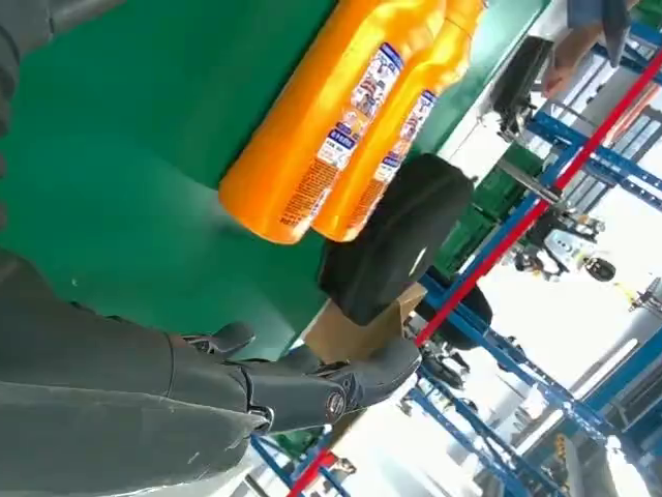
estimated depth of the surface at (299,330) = 0.897 m
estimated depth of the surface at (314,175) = 0.364 m
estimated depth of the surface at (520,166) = 2.531 m
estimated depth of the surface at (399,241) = 0.636 m
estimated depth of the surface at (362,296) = 0.728 m
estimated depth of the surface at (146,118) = 0.290 m
